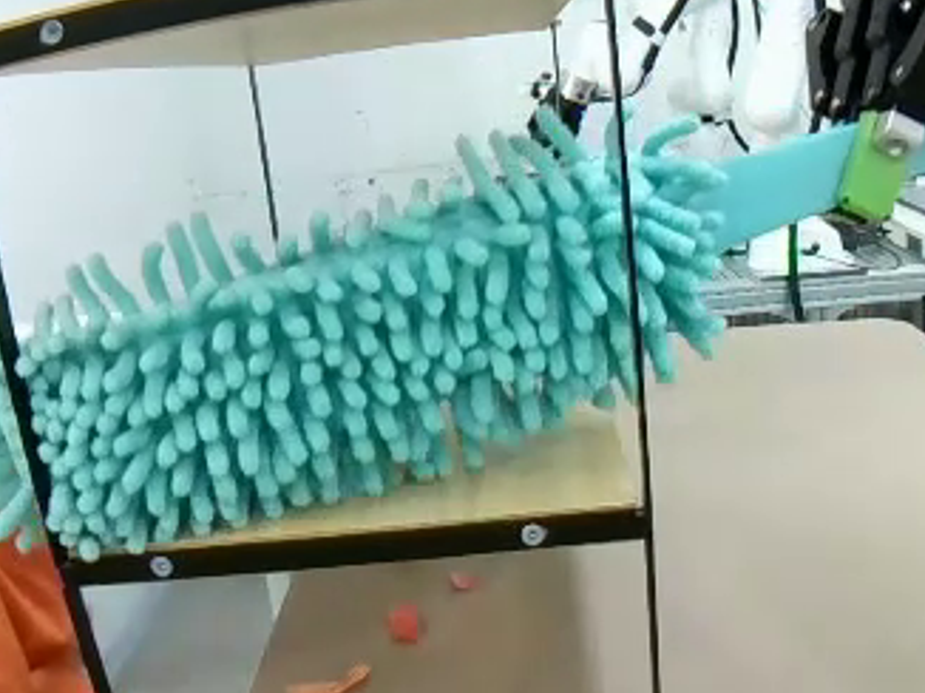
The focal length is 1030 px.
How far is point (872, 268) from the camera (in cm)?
198.3
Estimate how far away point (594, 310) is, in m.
0.334
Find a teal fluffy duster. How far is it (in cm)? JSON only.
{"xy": [427, 330], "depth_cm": 32.9}
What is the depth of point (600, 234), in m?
0.328
